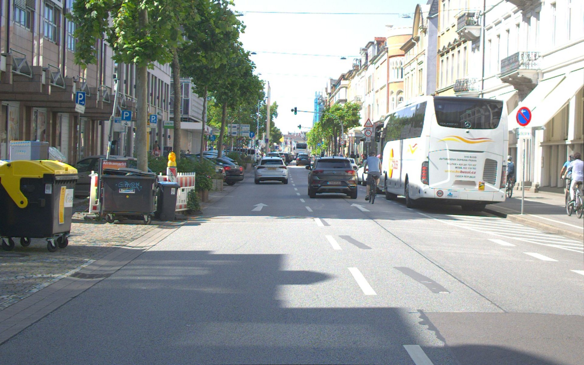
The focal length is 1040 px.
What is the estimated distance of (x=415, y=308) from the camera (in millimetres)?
10381

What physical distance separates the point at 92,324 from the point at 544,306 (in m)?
4.61

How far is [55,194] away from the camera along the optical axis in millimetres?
16600

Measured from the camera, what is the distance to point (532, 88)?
5140 centimetres

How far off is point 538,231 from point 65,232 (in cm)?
1147

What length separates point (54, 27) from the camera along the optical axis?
4866cm

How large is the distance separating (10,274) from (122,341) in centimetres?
550

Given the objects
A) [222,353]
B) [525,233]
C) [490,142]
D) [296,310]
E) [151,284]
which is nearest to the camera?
[222,353]

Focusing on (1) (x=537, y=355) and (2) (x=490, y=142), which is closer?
(1) (x=537, y=355)

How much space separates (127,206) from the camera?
23473mm

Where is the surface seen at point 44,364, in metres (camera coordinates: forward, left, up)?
(7.52, 1.78, -1.33)

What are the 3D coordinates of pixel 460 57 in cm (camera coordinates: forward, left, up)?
(7448, -1222, 862)

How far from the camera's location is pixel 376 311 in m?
10.2

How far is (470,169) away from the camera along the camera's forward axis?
3031 cm

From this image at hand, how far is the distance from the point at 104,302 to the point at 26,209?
6.19m

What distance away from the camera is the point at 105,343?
8350mm

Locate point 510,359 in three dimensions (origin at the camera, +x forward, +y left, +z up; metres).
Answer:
(7.82, -1.65, -1.35)

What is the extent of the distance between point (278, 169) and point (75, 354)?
47.6 m

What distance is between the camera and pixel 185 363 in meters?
7.51

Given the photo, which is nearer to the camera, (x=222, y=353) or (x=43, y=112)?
(x=222, y=353)

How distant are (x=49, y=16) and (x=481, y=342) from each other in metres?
42.2

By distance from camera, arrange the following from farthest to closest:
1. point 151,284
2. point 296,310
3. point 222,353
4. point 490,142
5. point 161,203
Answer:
point 490,142
point 161,203
point 151,284
point 296,310
point 222,353

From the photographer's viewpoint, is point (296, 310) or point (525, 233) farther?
point (525, 233)
